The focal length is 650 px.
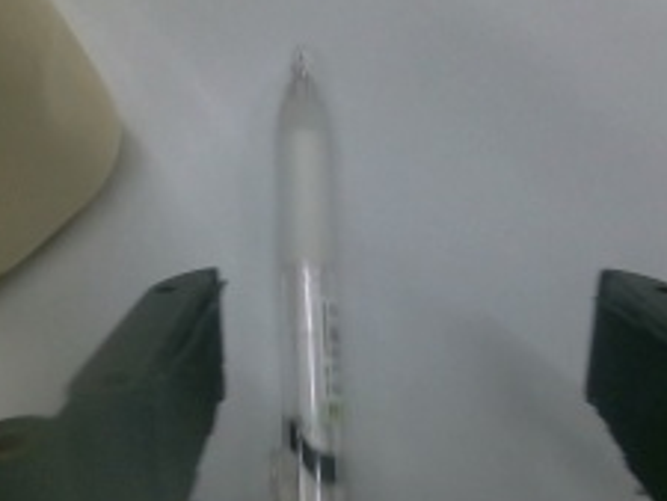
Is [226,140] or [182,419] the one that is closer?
[182,419]

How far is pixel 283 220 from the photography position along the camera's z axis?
0.14m

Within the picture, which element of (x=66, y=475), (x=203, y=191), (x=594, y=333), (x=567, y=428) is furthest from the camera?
(x=203, y=191)

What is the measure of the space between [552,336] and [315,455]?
53 mm

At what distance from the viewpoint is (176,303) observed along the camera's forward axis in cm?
8.7

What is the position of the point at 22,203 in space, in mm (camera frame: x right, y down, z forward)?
(-59, -9, 123)

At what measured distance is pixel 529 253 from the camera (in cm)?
13.6

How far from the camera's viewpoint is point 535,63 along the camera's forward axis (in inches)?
5.95

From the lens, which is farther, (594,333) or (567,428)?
(567,428)

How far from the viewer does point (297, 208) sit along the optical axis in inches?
5.63

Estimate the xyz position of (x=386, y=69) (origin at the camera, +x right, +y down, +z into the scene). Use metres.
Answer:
(0.013, -0.043, 0.153)

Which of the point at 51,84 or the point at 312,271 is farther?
the point at 312,271

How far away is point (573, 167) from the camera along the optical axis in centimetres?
14.2

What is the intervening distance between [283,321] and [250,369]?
0.01 meters

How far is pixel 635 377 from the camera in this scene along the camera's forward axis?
0.08 m

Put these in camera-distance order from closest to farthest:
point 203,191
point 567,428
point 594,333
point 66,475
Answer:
point 66,475, point 594,333, point 567,428, point 203,191

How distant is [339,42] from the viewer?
15.7 cm

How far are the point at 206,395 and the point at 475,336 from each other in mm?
64

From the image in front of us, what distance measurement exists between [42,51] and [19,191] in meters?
0.03

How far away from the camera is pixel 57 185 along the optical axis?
0.13m

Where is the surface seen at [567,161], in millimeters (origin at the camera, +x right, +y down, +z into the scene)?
(52, -20, 142)

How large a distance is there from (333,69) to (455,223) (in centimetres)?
4.8
